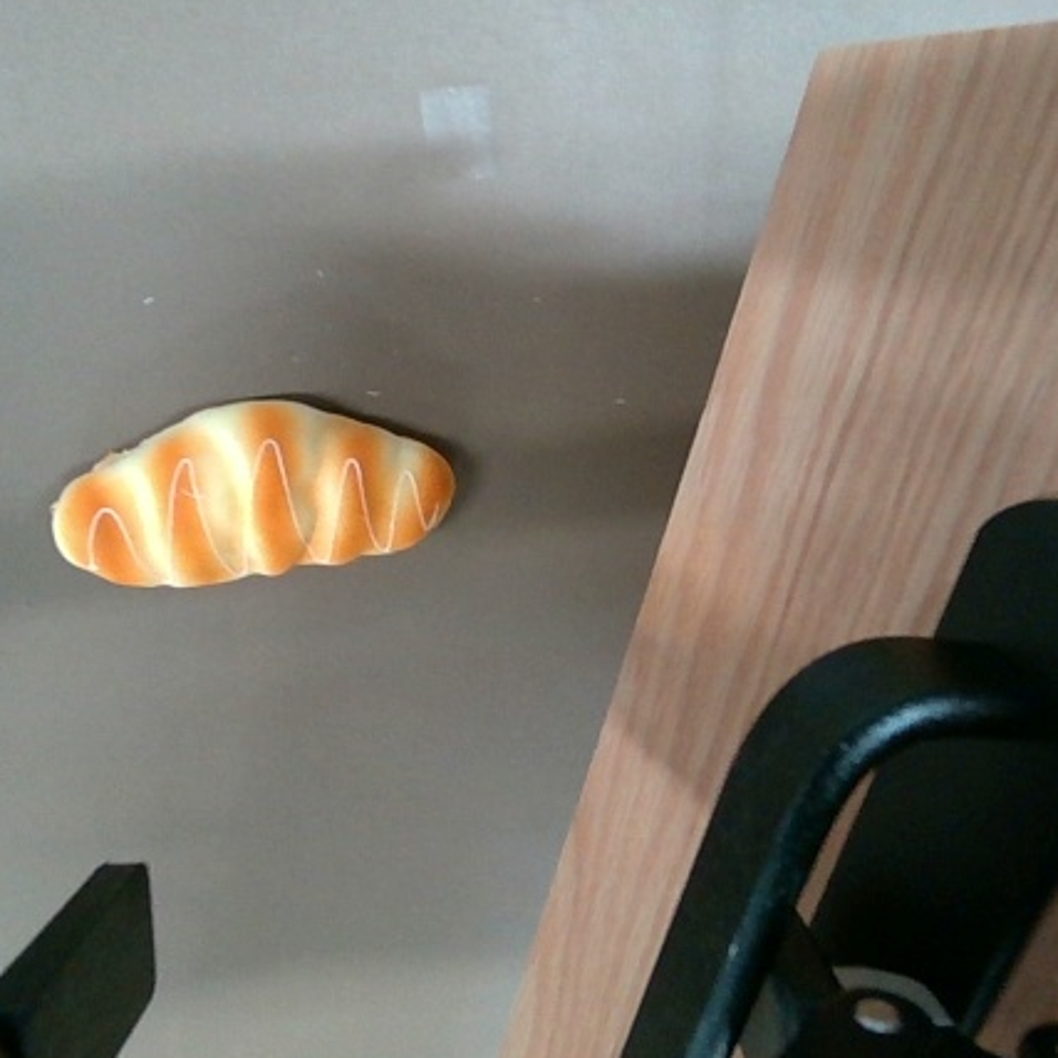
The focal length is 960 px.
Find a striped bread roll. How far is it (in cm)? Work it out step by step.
Position in the image: (256, 494)
Opposite edges: (53, 518), (448, 461)
Span in the image = sqrt((448 - 53)^2 + (518 - 461)^2) = 399 px
True span: about 13.4 cm
Distance = focal length * true span / span in the image = 960 * 13.4 / 399 = 32.2 cm
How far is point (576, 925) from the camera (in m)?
0.222
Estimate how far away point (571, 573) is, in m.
0.400
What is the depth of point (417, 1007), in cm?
46.8
